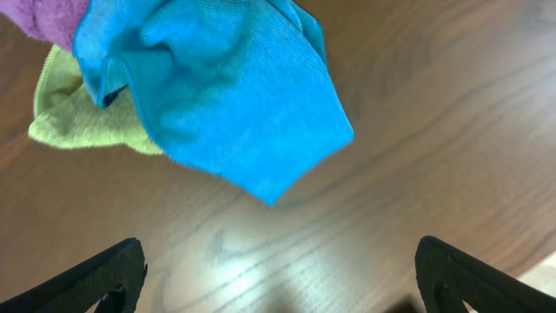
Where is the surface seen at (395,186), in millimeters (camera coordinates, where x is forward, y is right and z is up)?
(299, 128, -33)

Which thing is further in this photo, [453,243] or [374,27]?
[453,243]

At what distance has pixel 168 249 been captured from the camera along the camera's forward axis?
297 millimetres

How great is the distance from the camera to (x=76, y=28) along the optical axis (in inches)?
8.24

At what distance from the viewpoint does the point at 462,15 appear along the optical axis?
273 mm

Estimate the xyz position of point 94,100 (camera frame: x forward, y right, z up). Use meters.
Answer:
(0.223, -0.145, 0.044)

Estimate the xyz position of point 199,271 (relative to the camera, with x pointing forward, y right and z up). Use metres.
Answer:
(0.303, -0.082, -0.125)

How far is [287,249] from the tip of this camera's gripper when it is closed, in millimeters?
220

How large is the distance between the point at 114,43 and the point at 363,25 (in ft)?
0.713

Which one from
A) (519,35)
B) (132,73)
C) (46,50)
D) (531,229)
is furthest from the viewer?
(531,229)

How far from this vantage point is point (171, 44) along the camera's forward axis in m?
0.216

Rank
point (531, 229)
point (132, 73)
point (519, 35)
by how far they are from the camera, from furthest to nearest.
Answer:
point (531, 229)
point (519, 35)
point (132, 73)

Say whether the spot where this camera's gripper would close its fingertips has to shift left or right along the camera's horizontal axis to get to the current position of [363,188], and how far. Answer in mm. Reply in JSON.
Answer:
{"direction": "right", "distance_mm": 93}

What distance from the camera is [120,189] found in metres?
0.282

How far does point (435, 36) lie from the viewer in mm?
275

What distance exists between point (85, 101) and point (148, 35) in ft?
0.254

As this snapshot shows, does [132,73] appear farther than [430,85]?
No

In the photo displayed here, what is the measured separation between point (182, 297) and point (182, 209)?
0.102m

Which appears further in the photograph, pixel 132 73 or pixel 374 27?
pixel 374 27

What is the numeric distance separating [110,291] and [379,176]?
0.874 ft

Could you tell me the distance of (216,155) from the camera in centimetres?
20.9

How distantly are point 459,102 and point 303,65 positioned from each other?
7.14 inches

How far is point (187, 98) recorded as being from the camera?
200 millimetres

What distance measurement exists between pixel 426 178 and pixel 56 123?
0.347 m

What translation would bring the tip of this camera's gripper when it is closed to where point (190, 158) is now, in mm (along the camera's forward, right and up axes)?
(102, -59, 32)

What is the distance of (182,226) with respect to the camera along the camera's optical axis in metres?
0.293

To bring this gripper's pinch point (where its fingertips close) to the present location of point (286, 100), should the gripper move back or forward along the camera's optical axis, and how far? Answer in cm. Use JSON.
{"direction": "forward", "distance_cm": 12.6}
